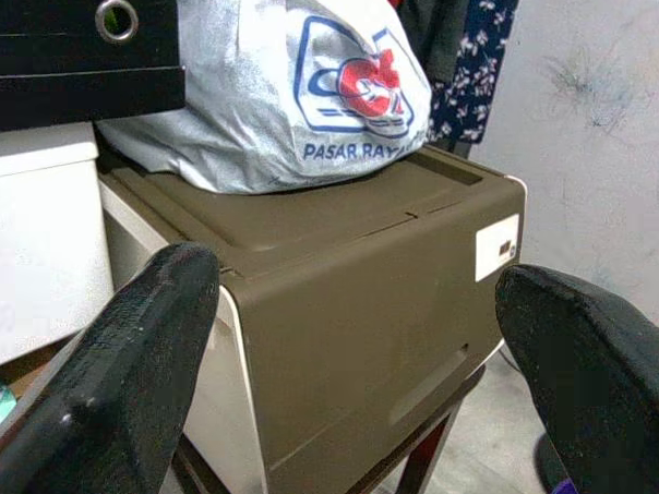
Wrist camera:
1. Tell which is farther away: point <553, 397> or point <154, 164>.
Point <154, 164>
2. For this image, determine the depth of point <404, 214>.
0.372 m
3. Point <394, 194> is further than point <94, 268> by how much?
0.073 m
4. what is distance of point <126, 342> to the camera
0.062 m
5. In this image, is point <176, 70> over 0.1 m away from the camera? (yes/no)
Yes
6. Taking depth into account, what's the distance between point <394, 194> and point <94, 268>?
0.273 m
